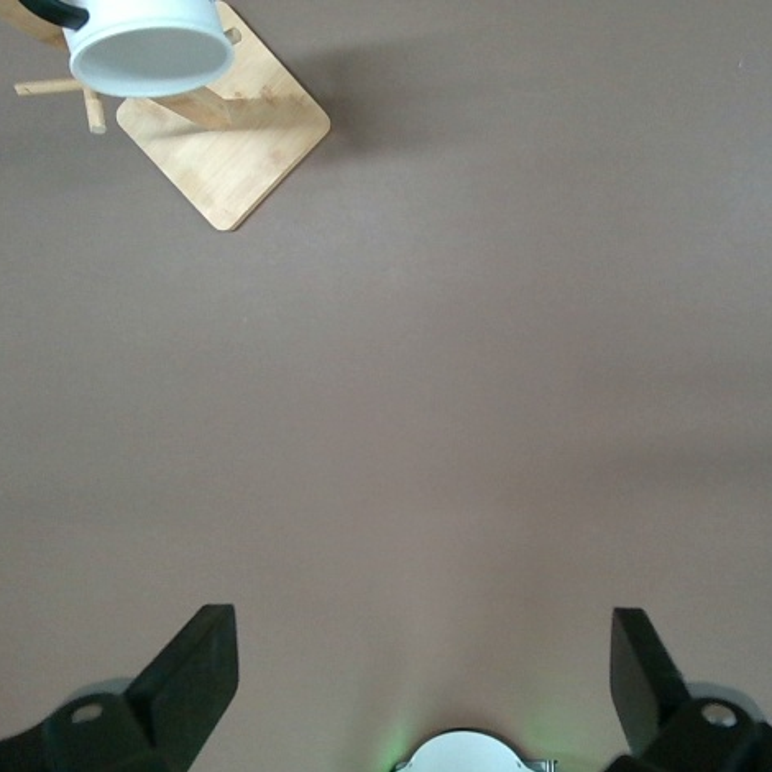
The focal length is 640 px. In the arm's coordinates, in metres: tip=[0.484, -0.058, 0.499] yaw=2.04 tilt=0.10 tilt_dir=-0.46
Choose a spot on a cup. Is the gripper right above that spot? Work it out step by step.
Cup: at (135, 48)
Spot straight below the gripper: (491, 390)
Offset right in the image ≈ -0.193 m
Offset up in the image ≈ 0.238 m
Image right, in the arm's axes = (cos(yaw), sin(yaw)) = (cos(2.04), sin(2.04)) = (-0.452, 0.892)
Image up, in the arm's axes = (-sin(yaw), cos(yaw)) = (-0.892, -0.452)
Move = offset right × image right + offset up × image up = -0.193 × (-0.452, 0.892) + 0.238 × (-0.892, -0.452) = (-0.125, -0.280) m
Target = tip + move = (0.484, -0.058) + (-0.125, -0.280) = (0.359, -0.338) m
Length of the move = √((-0.125)² + (-0.280)²) = 0.307 m
Lined up (within 0.02 m)? 0.307 ≥ 0.02, so no
